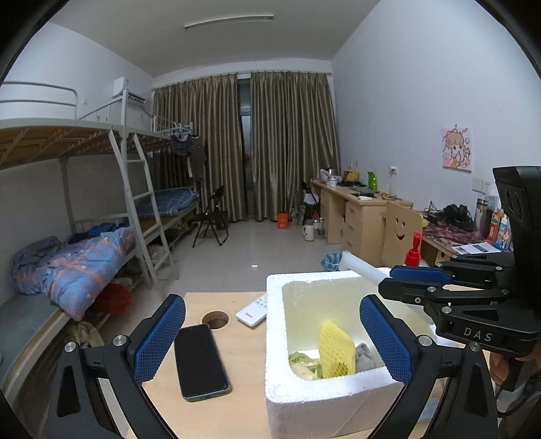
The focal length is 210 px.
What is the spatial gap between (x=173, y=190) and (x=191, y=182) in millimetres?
366

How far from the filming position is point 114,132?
1.14m

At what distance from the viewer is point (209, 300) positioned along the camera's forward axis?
46.0 cm

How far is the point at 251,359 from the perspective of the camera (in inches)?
11.98

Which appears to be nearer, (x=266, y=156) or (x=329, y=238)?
(x=329, y=238)

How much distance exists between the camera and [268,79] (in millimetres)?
2835

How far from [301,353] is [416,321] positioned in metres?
0.15

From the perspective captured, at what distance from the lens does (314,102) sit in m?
3.01

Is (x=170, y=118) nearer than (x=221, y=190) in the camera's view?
No

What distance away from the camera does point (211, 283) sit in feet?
6.05

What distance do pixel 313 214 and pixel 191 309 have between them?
2678 millimetres

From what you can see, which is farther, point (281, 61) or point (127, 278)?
point (281, 61)

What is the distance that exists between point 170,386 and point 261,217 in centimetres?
343.4

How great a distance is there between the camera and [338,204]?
2373 millimetres

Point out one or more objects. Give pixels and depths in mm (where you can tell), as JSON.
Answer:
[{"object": "grey cloth", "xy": [365, 354]}, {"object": "wooden counter", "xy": [243, 351], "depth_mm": 320}, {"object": "open white styrofoam box", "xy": [276, 337], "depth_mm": 163}, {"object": "black phone", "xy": [201, 361], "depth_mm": 280}, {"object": "yellow foam net sleeve", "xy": [336, 351]}]

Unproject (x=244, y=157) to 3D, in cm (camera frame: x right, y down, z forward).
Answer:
(-47.5, -137.0, 346.7)

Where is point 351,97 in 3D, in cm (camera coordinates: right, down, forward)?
(116.5, -202.2, 240.8)

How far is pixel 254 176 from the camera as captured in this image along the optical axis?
337.4 cm
